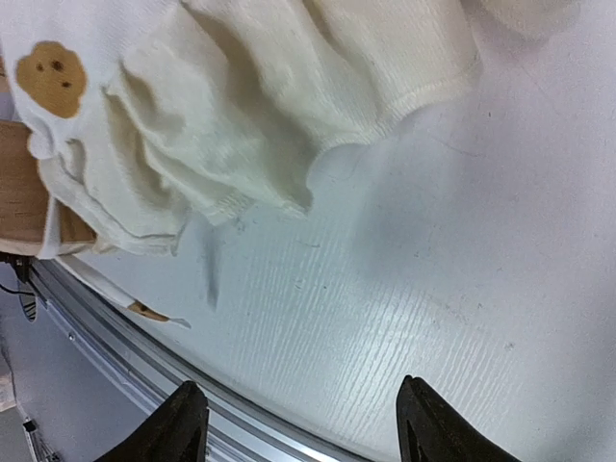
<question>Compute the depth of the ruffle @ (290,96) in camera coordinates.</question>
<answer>12.3 centimeters</answer>
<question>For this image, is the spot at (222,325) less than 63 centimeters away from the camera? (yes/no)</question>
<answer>Yes</answer>
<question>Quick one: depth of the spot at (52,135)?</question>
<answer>12.3 centimeters</answer>
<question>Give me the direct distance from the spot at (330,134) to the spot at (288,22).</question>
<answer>5.4 centimeters</answer>
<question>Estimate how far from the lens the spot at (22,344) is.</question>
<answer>46.9 centimeters</answer>
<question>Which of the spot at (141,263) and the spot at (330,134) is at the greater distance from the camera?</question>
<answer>The spot at (141,263)</answer>
